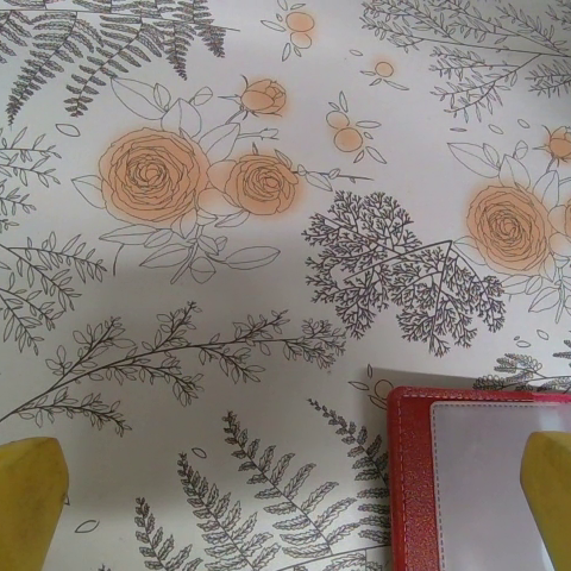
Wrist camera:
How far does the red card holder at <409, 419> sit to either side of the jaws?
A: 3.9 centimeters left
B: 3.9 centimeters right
B
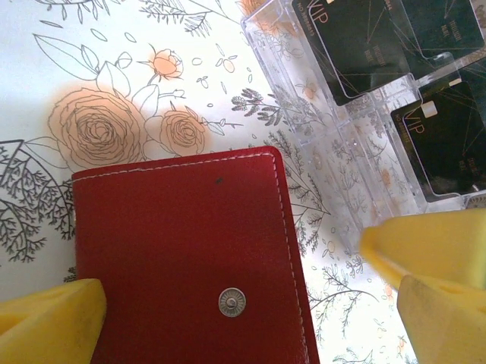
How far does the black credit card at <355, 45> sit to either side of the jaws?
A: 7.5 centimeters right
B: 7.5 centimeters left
A
